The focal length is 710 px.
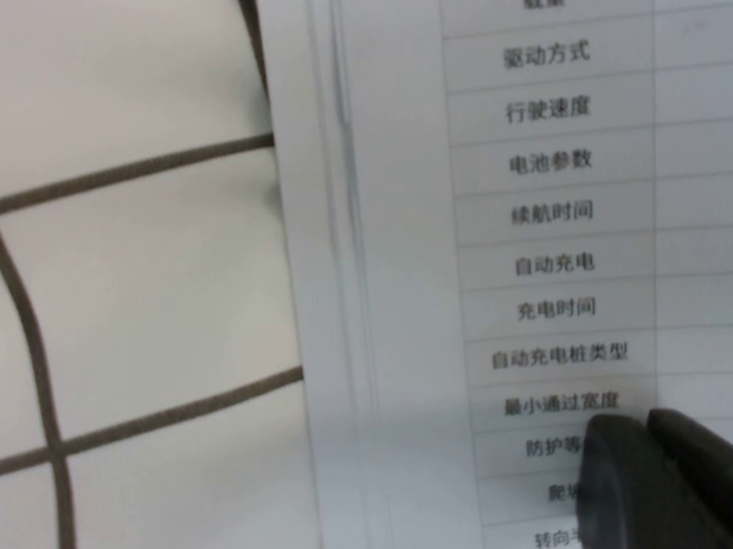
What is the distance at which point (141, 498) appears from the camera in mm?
133

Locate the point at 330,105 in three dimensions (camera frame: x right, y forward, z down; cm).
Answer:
(-0.6, 12.6, -3.0)

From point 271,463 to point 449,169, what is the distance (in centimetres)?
6.4

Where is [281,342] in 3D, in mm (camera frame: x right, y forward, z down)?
(-16, 132, 13)

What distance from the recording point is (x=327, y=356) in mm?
132

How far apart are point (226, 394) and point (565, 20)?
3.47 inches

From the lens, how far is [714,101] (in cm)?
12.1

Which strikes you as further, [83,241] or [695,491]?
[83,241]

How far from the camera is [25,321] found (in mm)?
129

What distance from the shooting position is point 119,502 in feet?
0.436

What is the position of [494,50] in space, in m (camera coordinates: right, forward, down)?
(0.021, 0.121, -0.038)

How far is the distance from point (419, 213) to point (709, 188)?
0.159ft

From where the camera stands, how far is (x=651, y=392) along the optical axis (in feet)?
0.414

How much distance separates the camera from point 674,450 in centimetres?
9.9

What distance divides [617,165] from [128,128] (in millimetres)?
84

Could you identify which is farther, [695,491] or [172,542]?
[172,542]

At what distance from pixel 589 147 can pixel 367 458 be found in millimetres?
69

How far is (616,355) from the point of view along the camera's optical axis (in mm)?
126

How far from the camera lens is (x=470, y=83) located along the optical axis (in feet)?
0.401

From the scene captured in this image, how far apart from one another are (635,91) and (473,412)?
6.2 centimetres
